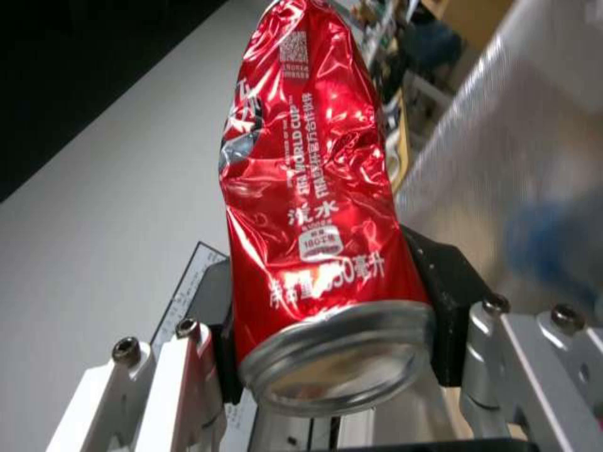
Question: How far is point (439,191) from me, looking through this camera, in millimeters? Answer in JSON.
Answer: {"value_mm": 301}

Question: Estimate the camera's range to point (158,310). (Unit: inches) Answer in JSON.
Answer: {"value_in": 94.5}

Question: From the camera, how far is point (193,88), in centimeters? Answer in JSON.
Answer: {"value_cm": 366.0}

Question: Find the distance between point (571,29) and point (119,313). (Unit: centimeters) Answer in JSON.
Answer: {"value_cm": 266.0}

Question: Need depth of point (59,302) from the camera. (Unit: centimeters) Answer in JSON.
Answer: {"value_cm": 217.7}

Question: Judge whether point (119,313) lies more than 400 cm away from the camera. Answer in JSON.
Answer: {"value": false}

